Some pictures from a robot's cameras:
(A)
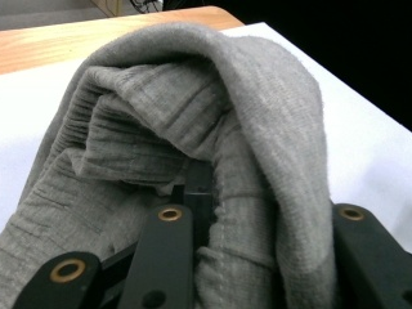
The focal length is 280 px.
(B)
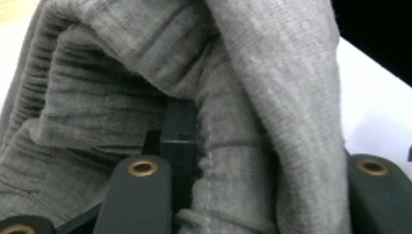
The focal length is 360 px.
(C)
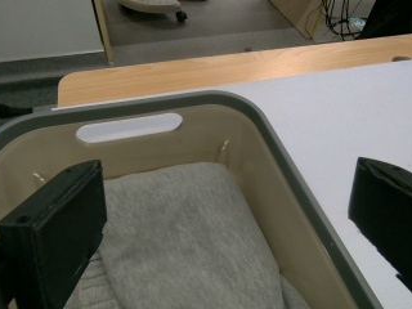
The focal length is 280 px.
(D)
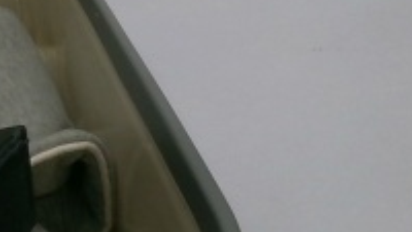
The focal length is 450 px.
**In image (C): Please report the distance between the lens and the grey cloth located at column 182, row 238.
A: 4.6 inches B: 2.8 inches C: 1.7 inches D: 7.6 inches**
D: 7.6 inches

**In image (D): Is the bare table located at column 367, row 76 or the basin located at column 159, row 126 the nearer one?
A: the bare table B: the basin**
B: the basin

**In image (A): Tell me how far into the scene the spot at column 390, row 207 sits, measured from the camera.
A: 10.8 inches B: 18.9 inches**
A: 10.8 inches

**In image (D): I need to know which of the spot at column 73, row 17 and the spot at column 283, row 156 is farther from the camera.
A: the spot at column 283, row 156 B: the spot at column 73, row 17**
A: the spot at column 283, row 156

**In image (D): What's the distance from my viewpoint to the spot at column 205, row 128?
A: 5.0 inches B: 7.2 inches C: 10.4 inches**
C: 10.4 inches

